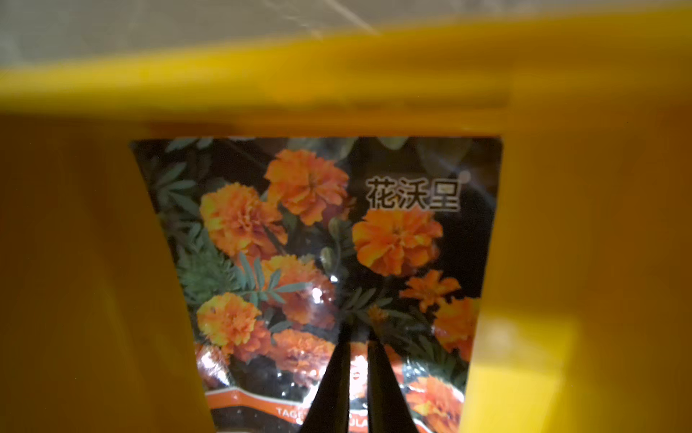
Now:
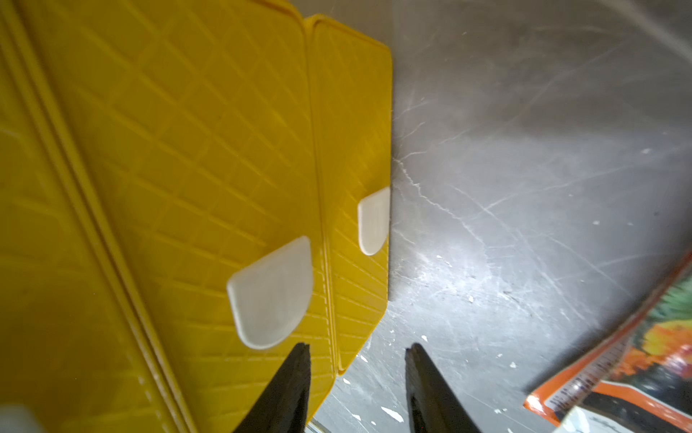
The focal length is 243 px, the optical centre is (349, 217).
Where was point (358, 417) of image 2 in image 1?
out of view
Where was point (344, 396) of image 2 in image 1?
out of view
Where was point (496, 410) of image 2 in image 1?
out of view
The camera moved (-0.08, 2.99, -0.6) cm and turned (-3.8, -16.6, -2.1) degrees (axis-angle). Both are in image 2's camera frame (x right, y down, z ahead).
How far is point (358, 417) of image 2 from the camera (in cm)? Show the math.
In image 1: out of view, so can't triangulate
Depth by eye ≈ 30.5 cm
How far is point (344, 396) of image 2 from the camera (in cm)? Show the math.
In image 1: out of view, so can't triangulate
Depth by eye ≈ 30.8 cm
